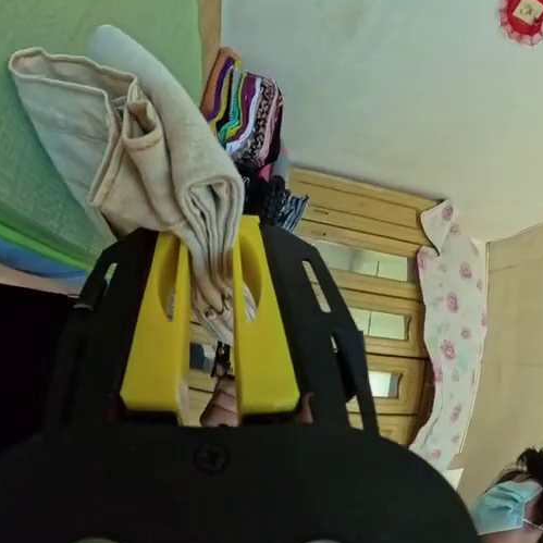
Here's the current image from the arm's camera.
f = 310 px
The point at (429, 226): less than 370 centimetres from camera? yes
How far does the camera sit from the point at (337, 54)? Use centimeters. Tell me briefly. 110.6 centimetres or so.
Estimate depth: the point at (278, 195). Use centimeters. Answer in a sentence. The point at (278, 195) sits about 111.2 centimetres away.
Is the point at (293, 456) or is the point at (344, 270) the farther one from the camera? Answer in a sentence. The point at (344, 270) is further.
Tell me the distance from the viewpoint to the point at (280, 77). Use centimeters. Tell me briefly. Close to 128.6 centimetres.
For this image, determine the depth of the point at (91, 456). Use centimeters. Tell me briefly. 4.7 centimetres from the camera.
